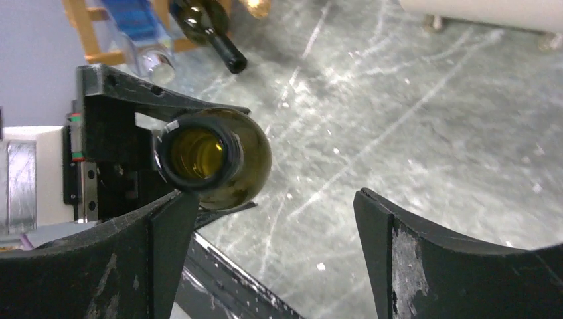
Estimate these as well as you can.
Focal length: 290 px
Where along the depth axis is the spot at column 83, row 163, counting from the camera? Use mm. 185 millimetres
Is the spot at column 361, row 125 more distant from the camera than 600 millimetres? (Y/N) N
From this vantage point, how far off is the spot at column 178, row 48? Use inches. 18.9 inches
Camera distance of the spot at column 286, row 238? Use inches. 16.4 inches
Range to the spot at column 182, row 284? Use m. 0.474 metres
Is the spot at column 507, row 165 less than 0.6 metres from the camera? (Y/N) Y
